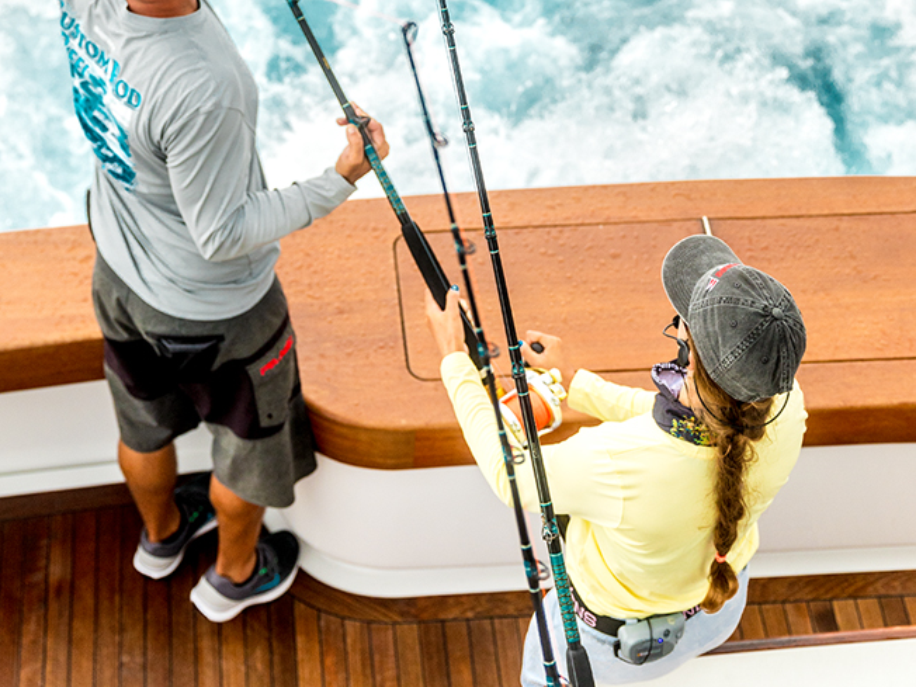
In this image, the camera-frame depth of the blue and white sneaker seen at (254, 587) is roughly 3583 millimetres.
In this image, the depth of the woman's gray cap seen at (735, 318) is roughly 2320 millimetres.
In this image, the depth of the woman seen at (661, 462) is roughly 2437 millimetres.
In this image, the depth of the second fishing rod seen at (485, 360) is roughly 2513 millimetres.
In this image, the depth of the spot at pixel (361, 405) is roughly 3285 millimetres.
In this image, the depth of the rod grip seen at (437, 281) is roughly 2793 millimetres.
